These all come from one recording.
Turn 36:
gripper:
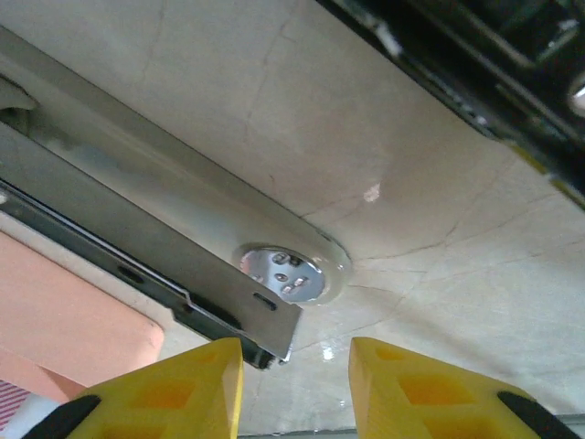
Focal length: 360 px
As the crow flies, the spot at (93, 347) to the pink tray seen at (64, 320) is two centimetres.
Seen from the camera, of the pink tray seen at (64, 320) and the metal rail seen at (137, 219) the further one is the pink tray.
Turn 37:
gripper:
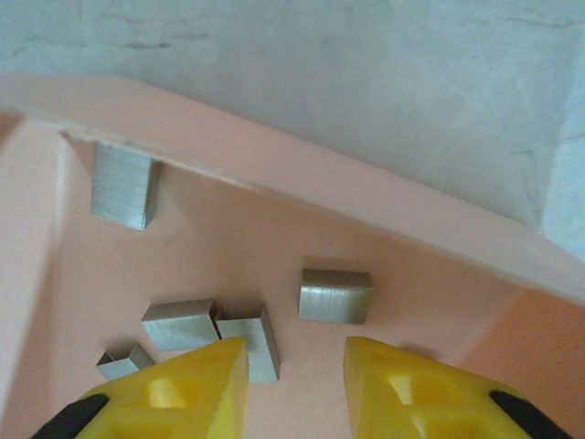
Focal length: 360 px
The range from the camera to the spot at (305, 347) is eleven centimetres.
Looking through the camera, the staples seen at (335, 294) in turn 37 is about nine centimetres away.
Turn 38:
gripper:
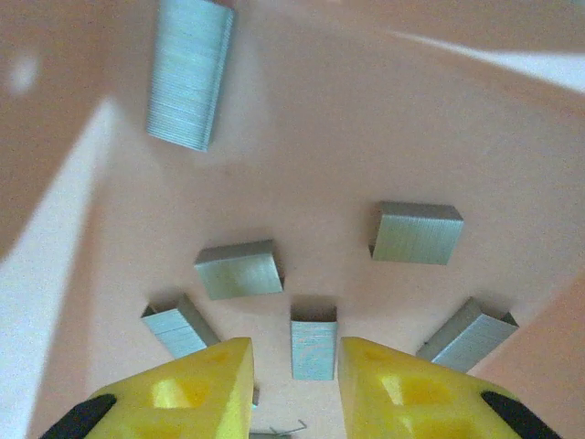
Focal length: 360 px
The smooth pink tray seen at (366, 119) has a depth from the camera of seven centimetres.
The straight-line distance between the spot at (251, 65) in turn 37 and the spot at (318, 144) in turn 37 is two centimetres.
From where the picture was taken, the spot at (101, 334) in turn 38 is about eleven centimetres away.
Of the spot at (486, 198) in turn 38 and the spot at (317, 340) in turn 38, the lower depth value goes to the spot at (486, 198) in turn 38.
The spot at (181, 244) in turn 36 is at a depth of nine centimetres.
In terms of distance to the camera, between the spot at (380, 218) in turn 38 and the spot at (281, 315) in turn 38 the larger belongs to the spot at (281, 315) in turn 38.
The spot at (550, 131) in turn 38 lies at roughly seven centimetres from the camera.
